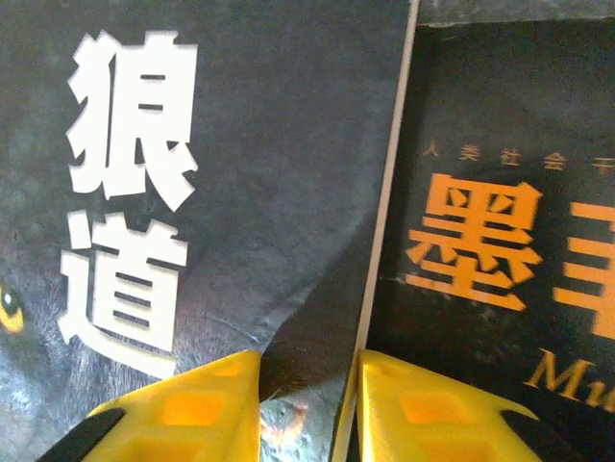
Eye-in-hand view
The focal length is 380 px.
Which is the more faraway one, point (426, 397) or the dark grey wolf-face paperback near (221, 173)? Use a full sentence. Of point (426, 397) and the dark grey wolf-face paperback near (221, 173), the one with the larger depth is the dark grey wolf-face paperback near (221, 173).
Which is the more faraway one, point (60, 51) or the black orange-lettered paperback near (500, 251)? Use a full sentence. Of point (60, 51) and the black orange-lettered paperback near (500, 251), the one with the larger depth is point (60, 51).
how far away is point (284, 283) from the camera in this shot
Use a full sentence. From where the picture was taken, point (284, 283) is about 3.6 in away.
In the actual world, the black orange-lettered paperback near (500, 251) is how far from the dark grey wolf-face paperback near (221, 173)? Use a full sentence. Measured in 3D, the distance from the black orange-lettered paperback near (500, 251) to the dark grey wolf-face paperback near (221, 173) is 2.7 in.
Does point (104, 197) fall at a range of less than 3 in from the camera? Nope.
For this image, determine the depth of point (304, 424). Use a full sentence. Measured from the camera, point (304, 424) is 3.6 in away.
